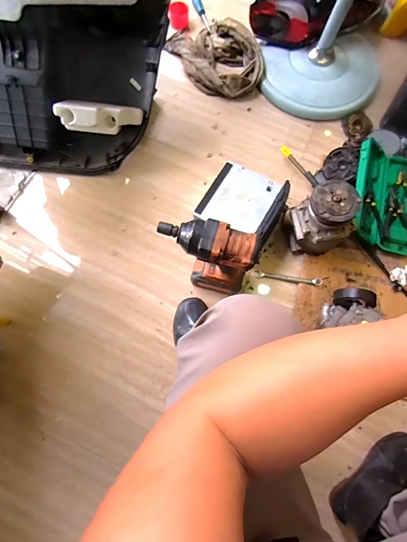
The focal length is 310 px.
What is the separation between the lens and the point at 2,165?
914 millimetres

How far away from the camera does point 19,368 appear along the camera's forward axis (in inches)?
29.69

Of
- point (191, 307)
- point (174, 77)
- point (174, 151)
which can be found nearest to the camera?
point (191, 307)

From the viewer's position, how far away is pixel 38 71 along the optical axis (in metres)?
0.76

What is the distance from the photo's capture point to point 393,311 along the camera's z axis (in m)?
0.82

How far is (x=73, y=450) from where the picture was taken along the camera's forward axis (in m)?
0.71

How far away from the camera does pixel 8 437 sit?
706mm

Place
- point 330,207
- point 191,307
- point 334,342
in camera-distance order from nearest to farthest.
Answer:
point 334,342 < point 330,207 < point 191,307

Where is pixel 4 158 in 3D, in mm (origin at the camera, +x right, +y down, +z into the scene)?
(-572, -324, 900)

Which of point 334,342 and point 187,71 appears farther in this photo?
point 187,71

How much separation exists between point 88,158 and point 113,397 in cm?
65.7

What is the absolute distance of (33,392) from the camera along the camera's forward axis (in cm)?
74.4

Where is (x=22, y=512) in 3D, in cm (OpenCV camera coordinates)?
(-38.3, 51.2, 66.2)

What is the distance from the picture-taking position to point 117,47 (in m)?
0.80

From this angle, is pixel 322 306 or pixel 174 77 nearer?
pixel 322 306

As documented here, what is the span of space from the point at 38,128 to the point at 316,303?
868 mm

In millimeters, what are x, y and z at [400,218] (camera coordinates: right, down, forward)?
(548, -145, 872)

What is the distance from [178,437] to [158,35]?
33.69 inches

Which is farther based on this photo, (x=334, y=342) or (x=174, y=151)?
(x=174, y=151)

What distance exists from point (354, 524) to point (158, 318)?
589 millimetres

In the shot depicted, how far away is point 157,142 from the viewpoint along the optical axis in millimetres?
947

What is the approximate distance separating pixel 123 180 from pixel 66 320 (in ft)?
1.39

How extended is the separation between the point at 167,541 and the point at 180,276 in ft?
2.24
